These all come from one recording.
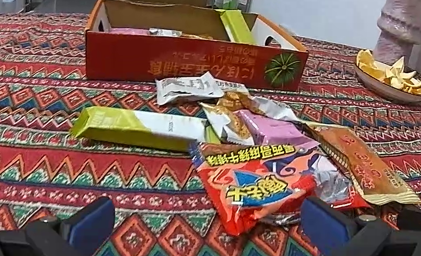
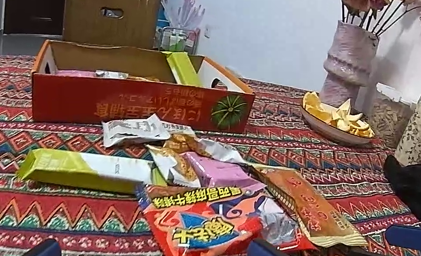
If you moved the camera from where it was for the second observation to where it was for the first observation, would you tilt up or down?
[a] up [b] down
[b]
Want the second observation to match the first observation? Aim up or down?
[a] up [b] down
[b]
